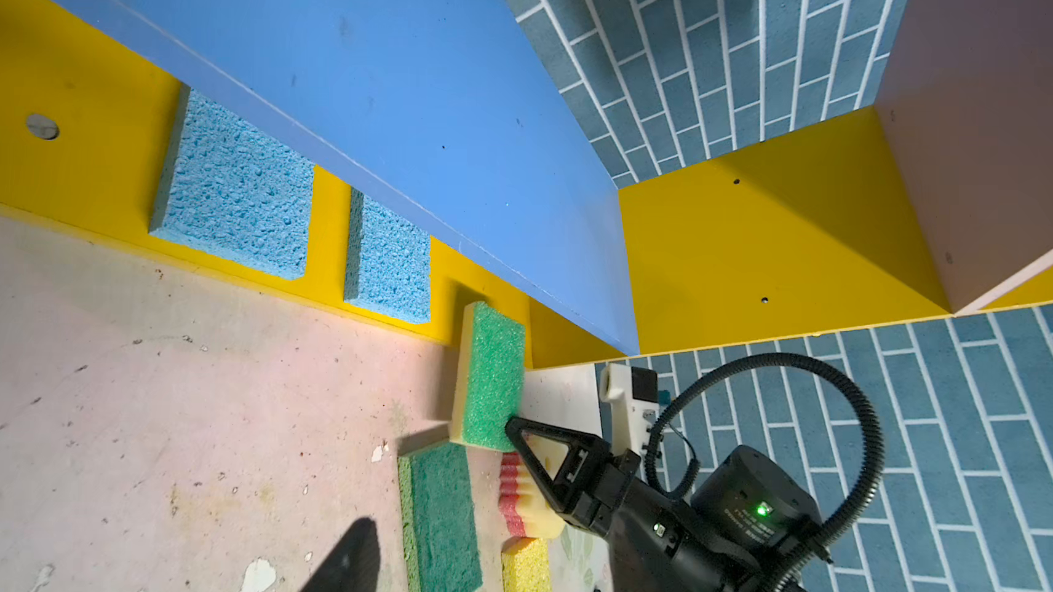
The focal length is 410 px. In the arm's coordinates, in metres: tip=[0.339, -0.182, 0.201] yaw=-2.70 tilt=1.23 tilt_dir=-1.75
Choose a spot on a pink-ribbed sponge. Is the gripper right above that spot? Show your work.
Pink-ribbed sponge: at (523, 497)
Going straight down, the gripper lands at: (119, 512)
Error right in the image ≈ 0.310 m
Error up in the image ≈ -0.002 m
Image right, in the arm's axes = (cos(yaw), sin(yaw)) = (cos(-2.70), sin(-2.70)) = (-0.904, -0.427)
Image up, in the arm's axes = (-sin(yaw), cos(yaw)) = (0.427, -0.904)
Move = error right * image right + error up * image up = 0.310 * (-0.904, -0.427) + (-0.002) * (0.427, -0.904) = (-0.281, -0.131) m
Target = tip + move = (0.339, -0.182) + (-0.281, -0.131) = (0.058, -0.313) m
Length of the move = sqrt((-0.281)^2 + (-0.131)^2) = 0.310 m
Lined up (within 0.02 m)? 0.310 >= 0.02, so no
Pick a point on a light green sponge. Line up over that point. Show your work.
Light green sponge: at (491, 376)
Going straight down, the gripper lands at: (119, 512)
Error right in the image ≈ 0.216 m
Error up in the image ≈ 0.089 m
Image right, in the arm's axes = (cos(yaw), sin(yaw)) = (cos(-2.70), sin(-2.70)) = (-0.904, -0.427)
Image up, in the arm's axes = (-sin(yaw), cos(yaw)) = (0.427, -0.904)
Move = error right * image right + error up * image up = 0.216 * (-0.904, -0.427) + 0.089 * (0.427, -0.904) = (-0.157, -0.173) m
Target = tip + move = (0.339, -0.182) + (-0.157, -0.173) = (0.182, -0.355) m
Length of the move = sqrt((-0.157)^2 + (-0.173)^2) = 0.234 m
Lined up to begin with (within 0.02 m)? 0.234 >= 0.02, so no
